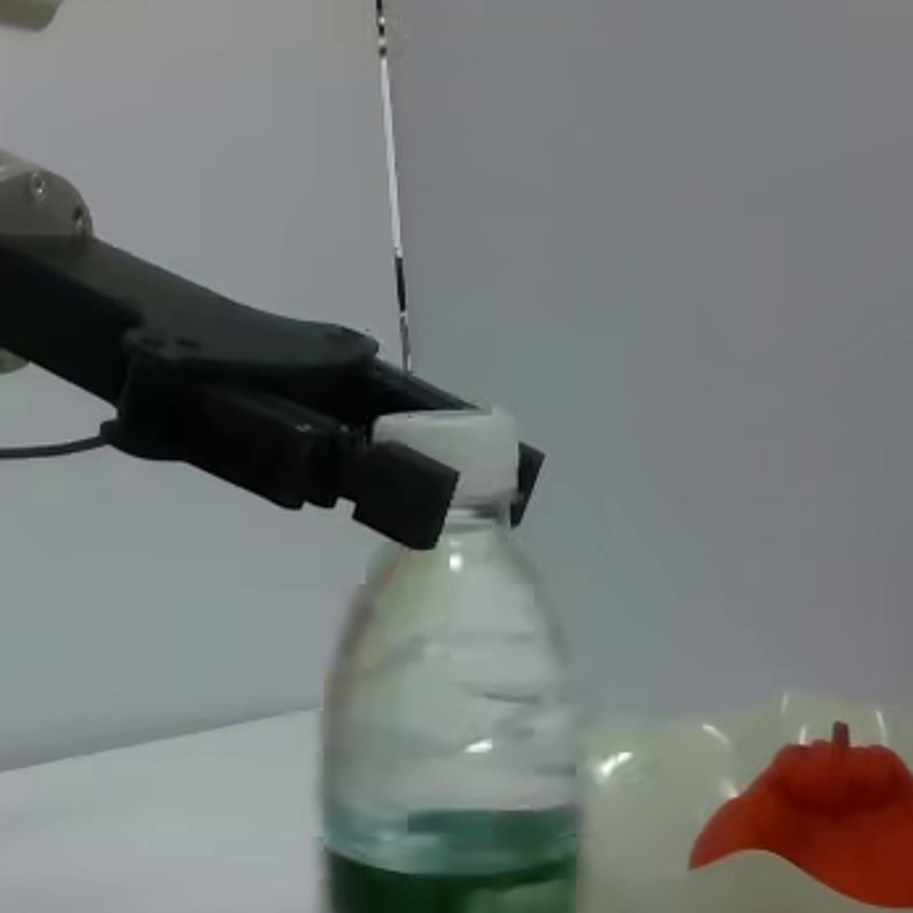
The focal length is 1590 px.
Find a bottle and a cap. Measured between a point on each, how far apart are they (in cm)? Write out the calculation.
Bottle: pixel (445, 719), depth ≈ 36.7 cm
Cap: pixel (477, 443), depth ≈ 37.3 cm
Offset in the image plane ≈ 6.5 cm
Depth offset = 37.3 - 36.7 = 0.6 cm
Total distance = √(offset in the image plane² + depth offset²) = √(6.5² + 0.6²) = 6.5 cm
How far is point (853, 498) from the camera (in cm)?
66.1
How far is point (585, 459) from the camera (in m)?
0.81
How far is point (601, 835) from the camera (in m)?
0.58
